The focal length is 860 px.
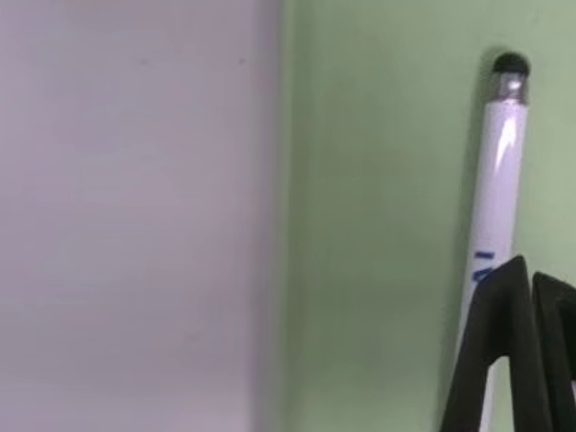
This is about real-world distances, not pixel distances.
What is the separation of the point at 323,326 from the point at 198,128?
0.170 ft

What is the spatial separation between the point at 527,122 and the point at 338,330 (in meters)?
0.06

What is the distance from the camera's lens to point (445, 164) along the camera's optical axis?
0.19 m

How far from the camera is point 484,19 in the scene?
0.19 m

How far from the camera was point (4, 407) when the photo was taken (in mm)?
205

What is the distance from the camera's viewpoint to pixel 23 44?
0.677 feet

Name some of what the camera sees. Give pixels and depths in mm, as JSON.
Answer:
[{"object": "White Pen", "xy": [500, 177], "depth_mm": 185}]

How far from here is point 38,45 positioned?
20.6 centimetres

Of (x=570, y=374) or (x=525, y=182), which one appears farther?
(x=525, y=182)

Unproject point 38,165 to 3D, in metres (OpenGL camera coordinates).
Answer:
(-0.053, 0.010, -0.205)

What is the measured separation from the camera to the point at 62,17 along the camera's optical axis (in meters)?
0.20

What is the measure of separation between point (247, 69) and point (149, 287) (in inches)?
2.10

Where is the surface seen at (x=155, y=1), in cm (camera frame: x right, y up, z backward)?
(-2.7, 4.6, -20.2)

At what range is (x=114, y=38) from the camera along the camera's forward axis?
0.20m

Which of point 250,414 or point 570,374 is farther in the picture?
point 250,414

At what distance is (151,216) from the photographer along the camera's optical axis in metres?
0.20

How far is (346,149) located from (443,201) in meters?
0.02
